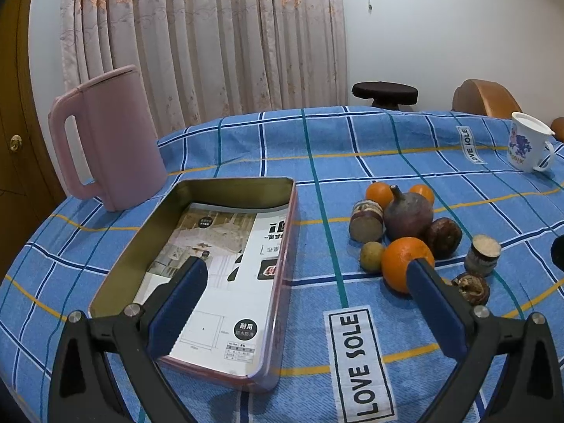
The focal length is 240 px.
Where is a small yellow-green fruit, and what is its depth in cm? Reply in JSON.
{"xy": [372, 256], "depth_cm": 19.2}
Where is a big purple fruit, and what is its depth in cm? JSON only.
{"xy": [408, 216], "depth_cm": 20.4}
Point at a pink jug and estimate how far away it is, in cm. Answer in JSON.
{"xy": [109, 140], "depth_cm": 25.7}
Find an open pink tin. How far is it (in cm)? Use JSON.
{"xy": [281, 257], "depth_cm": 16.5}
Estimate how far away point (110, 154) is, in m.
0.265
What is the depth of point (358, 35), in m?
2.147
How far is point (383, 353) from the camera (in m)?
0.133
